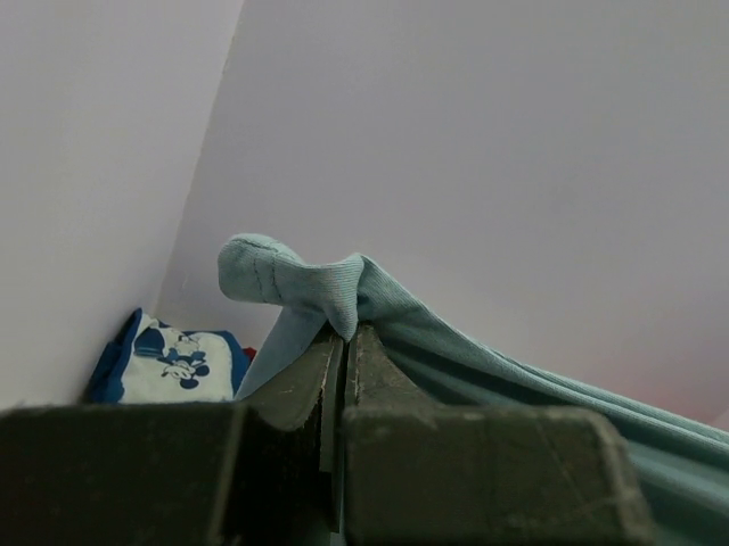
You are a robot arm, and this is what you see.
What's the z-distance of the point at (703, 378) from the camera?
93.1cm
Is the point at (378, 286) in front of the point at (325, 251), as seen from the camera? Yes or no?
yes
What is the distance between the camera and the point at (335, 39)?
66.4cm
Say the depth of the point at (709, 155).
71.5cm
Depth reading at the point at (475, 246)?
81.2cm
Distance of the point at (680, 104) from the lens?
68.0cm
